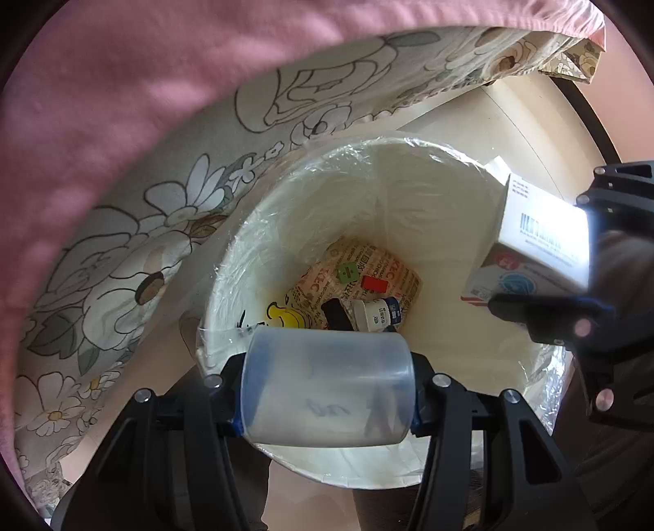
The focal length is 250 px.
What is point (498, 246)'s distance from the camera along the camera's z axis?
0.072 metres

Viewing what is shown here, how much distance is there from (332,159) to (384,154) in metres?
0.036

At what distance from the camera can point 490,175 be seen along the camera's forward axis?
143 mm

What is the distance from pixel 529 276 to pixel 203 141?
12.2 cm

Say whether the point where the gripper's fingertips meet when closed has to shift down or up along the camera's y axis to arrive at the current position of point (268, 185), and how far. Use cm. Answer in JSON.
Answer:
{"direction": "up", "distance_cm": 8.3}

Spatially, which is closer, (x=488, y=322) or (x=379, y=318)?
(x=488, y=322)

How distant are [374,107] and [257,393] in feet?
0.570

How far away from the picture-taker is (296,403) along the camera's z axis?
0.070 metres

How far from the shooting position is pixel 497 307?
0.095m

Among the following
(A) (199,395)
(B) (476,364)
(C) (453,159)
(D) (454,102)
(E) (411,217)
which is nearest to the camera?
(A) (199,395)

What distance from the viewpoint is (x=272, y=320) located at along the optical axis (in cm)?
23.9

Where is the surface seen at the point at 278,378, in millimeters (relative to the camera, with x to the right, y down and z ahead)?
(-16, 34, 74)

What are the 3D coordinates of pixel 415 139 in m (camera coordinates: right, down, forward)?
(0.055, -0.084, 0.138)

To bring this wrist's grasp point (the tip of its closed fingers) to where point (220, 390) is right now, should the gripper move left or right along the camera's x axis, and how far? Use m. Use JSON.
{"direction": "left", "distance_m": 0.036}

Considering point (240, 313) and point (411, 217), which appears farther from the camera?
point (411, 217)

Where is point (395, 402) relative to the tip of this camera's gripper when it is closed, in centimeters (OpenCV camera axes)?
(2.2, 0.9, -5.8)

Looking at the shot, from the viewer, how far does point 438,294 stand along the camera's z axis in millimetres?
310

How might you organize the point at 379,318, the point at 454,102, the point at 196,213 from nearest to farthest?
the point at 196,213 → the point at 379,318 → the point at 454,102

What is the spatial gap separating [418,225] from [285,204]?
0.583ft

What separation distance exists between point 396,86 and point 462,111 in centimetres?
54.9

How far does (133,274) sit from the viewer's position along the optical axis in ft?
0.328

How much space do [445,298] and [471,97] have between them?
0.589 meters

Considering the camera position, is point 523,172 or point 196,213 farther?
point 523,172

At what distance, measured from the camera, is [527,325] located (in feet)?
0.261

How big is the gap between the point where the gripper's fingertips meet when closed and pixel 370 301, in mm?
286

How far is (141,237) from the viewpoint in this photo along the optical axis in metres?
0.076

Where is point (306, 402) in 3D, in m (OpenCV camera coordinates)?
(-0.007, 0.041, 0.071)
